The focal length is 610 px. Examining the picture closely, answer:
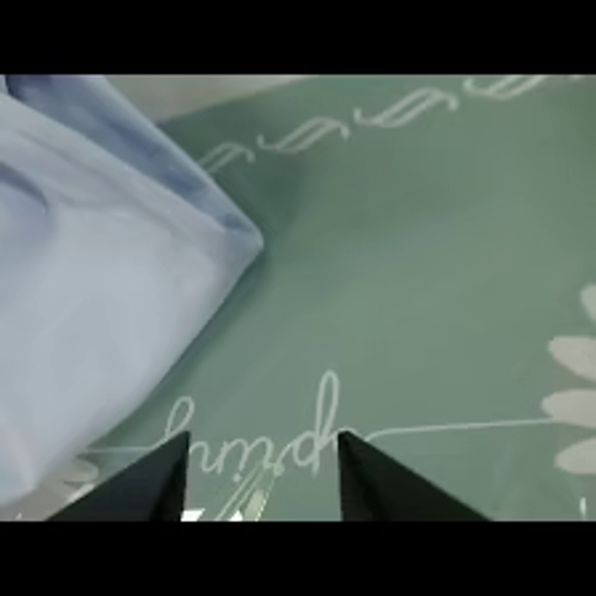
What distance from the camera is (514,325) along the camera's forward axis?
21.4cm

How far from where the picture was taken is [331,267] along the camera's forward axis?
23.4cm

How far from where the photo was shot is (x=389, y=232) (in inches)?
8.74

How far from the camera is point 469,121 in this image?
0.202 m

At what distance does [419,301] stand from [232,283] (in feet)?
0.245

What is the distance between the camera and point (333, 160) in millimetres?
222

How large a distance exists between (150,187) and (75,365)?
96 mm

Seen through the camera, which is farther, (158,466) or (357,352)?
(357,352)

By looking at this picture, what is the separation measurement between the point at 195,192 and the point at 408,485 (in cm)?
14.4

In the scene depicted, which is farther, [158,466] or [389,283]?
[389,283]

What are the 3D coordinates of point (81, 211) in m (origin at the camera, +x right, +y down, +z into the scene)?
(-0.077, -0.052, 0.264)

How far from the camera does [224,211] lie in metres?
0.239

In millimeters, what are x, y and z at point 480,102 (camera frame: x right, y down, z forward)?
(72, -75, 199)

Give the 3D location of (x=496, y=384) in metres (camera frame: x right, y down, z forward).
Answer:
(0.086, 0.019, 0.222)

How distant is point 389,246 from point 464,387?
5.9cm

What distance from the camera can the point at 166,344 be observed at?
0.878 ft

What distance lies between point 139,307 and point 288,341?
0.069m

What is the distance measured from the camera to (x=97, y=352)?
28.2 centimetres

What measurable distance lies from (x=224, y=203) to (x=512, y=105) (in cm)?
10.6

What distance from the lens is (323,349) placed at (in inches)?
9.59

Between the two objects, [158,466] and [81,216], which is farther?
[81,216]
